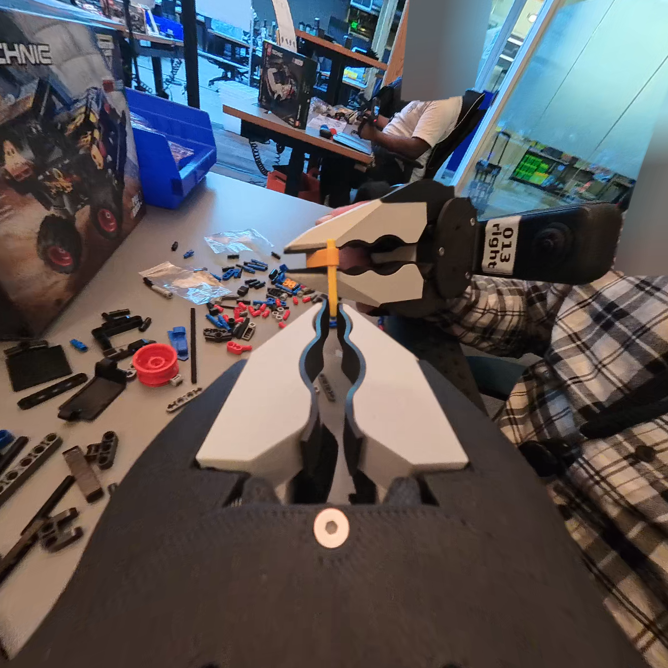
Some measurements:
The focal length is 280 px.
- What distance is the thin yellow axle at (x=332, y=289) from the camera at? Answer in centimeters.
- roughly 14.6 centimeters
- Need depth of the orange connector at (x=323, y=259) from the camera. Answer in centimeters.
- roughly 14.7 centimeters
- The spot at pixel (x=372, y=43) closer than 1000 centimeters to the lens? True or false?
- true
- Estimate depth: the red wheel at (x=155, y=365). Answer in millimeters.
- roughly 232 millimeters
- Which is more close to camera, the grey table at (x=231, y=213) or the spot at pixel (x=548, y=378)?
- the spot at pixel (x=548, y=378)
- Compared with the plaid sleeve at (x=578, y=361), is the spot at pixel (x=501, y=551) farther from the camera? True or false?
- false
